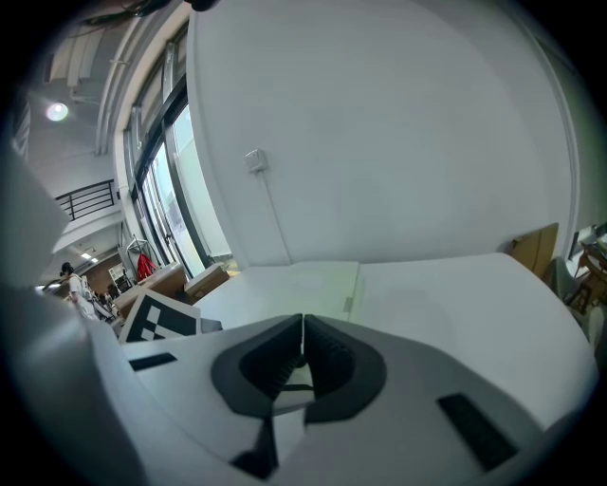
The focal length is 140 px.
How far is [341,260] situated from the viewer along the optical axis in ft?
1.942

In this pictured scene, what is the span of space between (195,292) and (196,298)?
35 millimetres

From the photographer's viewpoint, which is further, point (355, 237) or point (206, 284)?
point (206, 284)

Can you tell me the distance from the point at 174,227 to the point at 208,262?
80.0cm

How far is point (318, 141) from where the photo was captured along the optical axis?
0.454m

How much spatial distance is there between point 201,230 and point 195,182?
0.528 m

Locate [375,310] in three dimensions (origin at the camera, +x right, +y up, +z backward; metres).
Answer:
(0.160, -0.154, -0.292)

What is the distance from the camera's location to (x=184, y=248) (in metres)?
1.667

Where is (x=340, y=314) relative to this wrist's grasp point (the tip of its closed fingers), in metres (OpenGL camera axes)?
(0.072, -0.078, -0.137)

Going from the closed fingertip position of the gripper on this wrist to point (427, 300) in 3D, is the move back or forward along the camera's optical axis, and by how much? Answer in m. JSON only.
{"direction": "forward", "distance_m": 0.150}

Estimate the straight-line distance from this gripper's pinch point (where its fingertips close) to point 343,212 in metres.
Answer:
0.472

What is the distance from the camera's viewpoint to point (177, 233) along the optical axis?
161.3 cm

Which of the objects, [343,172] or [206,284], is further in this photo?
[206,284]

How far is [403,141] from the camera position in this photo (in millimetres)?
359

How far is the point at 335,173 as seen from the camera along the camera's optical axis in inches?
18.86

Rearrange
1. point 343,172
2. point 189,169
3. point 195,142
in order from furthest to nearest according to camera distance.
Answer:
point 189,169 > point 195,142 > point 343,172

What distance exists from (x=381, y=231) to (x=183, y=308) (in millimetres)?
567

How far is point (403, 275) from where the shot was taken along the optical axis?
1.196 feet

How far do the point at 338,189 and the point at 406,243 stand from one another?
1.074 ft

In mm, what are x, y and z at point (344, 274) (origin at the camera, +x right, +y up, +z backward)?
(105, -83, -368)

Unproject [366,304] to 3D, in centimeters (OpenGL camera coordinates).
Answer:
(15.0, -14.8, -31.9)

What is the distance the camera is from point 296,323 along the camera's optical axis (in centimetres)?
9.5

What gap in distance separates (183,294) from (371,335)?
1088mm

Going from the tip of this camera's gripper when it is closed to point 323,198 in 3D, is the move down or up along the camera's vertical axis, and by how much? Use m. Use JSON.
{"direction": "up", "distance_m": 0.224}

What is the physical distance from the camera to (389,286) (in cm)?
34.8

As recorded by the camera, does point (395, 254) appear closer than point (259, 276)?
Yes

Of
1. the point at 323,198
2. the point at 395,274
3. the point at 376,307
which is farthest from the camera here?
the point at 323,198
